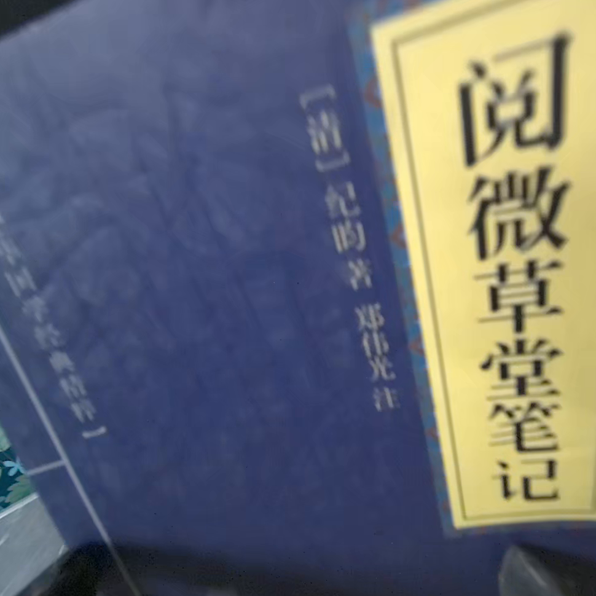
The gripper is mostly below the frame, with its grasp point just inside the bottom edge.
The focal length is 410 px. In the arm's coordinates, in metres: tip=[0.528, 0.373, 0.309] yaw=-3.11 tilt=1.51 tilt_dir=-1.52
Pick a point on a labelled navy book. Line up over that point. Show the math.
Labelled navy book: pixel (250, 307)
Going straight down, the gripper lands at: (287, 566)
Offset right in the image ≈ 0.006 m, after correcting for the viewing angle (in raw pixels, the point is left of the landing spot)
Offset up in the image ≈ 0.005 m
Image right, in the arm's axes = (cos(yaw), sin(yaw)) = (cos(-3.11), sin(-3.11)) = (-1.000, -0.032)
Image up, in the arm's axes = (-sin(yaw), cos(yaw)) = (0.032, -1.000)
Move = offset right × image right + offset up × image up = 0.006 × (-1.000, -0.032) + 0.005 × (0.032, -1.000) = (-0.006, -0.005) m
Target = tip + move = (0.528, 0.373) + (-0.006, -0.005) = (0.522, 0.368) m
Length of the move = √((-0.006)² + (-0.005)²) = 0.008 m
Already lined up (within 0.02 m)? 0.008 < 0.02, so yes
